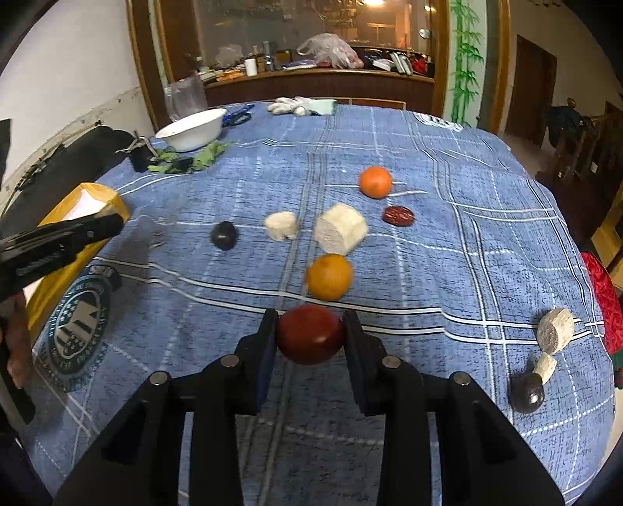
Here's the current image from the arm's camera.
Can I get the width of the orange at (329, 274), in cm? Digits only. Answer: 2.9
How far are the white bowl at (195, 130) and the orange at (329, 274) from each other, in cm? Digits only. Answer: 38.1
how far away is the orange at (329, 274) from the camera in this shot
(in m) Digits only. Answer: 0.147
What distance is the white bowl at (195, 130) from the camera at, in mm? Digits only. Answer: 353
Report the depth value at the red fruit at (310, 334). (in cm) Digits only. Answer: 9.8
